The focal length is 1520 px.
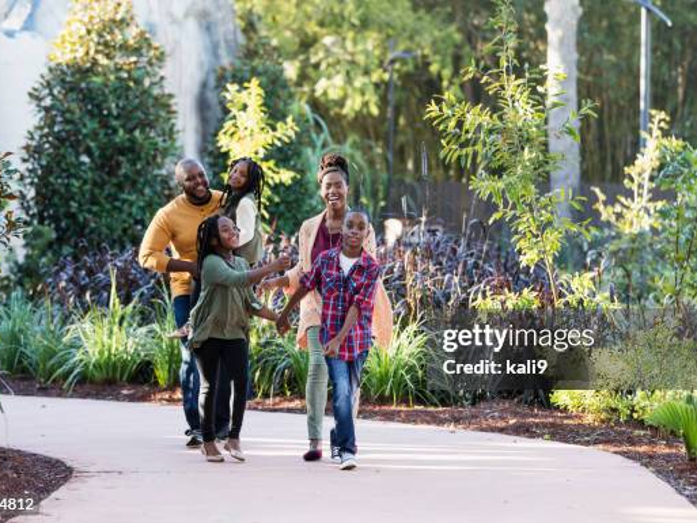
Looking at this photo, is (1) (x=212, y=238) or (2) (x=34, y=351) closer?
(1) (x=212, y=238)

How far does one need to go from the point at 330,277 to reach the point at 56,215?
8949 millimetres

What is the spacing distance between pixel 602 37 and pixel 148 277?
26330 millimetres

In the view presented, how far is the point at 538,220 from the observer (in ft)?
36.5

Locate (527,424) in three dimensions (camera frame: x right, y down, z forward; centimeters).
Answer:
(121, 110, 1026)

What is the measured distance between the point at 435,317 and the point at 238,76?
10.6 m

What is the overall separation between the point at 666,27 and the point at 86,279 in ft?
92.0

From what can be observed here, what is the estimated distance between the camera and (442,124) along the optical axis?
10913mm

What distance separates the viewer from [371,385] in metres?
11.3

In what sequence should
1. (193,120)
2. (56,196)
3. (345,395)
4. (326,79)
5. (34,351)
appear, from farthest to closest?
(326,79) → (193,120) → (56,196) → (34,351) → (345,395)

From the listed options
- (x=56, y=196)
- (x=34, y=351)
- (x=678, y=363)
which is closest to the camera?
(x=678, y=363)

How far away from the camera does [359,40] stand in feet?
120

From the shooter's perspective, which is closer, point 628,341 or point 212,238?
point 212,238

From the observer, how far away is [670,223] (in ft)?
40.9

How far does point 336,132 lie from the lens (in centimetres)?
4206

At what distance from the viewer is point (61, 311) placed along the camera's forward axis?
1401 centimetres

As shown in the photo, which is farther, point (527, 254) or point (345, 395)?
point (527, 254)

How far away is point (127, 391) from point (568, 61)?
13.9 metres

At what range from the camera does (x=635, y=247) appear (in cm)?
1436

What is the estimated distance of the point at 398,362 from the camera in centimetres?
1127

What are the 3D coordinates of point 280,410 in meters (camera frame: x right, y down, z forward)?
(-0.50, 1.10, 11.13)

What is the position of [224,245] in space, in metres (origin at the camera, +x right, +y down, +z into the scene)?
(-0.69, -0.09, 8.45)

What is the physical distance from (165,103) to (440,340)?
7128mm
